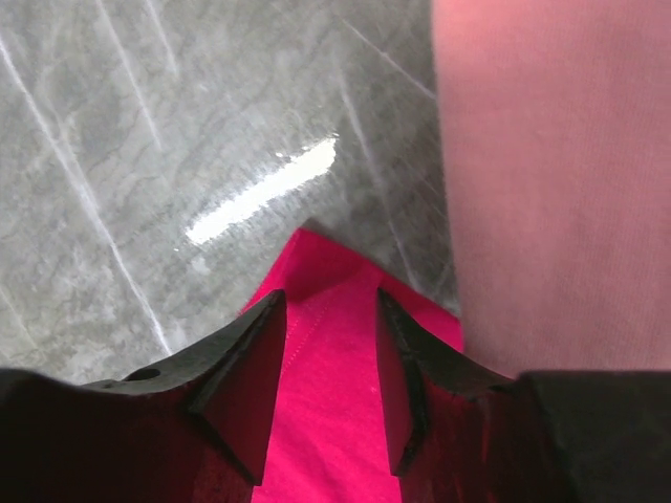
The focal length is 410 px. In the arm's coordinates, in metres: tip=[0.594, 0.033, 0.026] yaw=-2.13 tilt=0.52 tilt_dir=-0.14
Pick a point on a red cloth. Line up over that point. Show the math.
Red cloth: pixel (327, 451)
Going straight down, the gripper lands at: (333, 293)
Offset right in the picture: about -0.005 m
Offset up in the picture: about -0.084 m
Picture right, in the arm's axes = (cos(yaw), sin(yaw)) = (cos(-2.13), sin(-2.13)) = (-0.531, -0.848)
Picture up, in the arm's axes = (-sin(yaw), cos(yaw)) = (0.848, -0.531)
Move = offset right * picture right + offset up * picture up = -0.005 * (-0.531, -0.848) + (-0.084) * (0.848, -0.531) = (-0.069, 0.049) m
Target = tip + move = (0.594, 0.033) + (-0.069, 0.049) = (0.525, 0.082) m
Length of the move = sqrt((-0.069)^2 + 0.049^2) = 0.085 m
Lined up already (within 0.02 m)? 0.085 >= 0.02, so no
